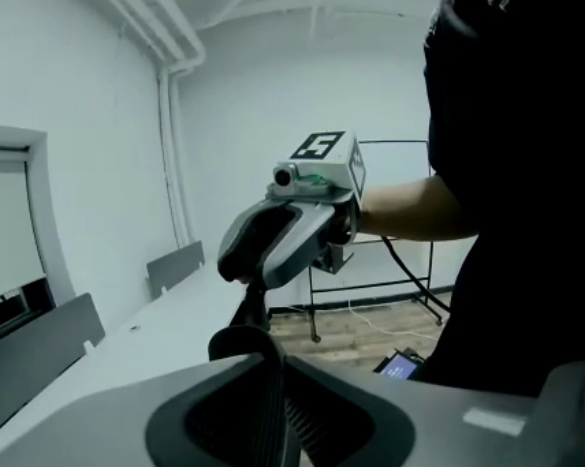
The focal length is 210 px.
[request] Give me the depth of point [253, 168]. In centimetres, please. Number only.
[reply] 198.2
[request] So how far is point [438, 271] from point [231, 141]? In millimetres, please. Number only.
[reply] 2684
